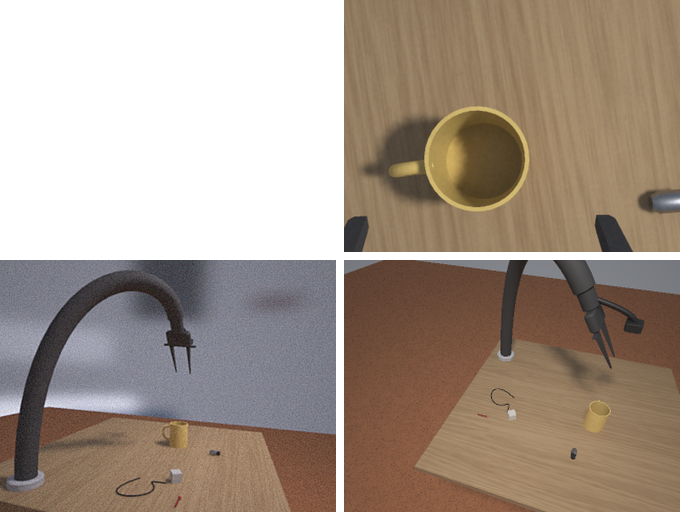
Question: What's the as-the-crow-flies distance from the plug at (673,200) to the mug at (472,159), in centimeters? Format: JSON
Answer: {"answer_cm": 17.8}

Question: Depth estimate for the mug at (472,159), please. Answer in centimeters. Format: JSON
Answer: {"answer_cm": 41.9}

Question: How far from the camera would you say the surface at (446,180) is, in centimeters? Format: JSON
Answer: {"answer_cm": 38.7}

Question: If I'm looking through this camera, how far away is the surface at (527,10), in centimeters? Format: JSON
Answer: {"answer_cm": 43.6}

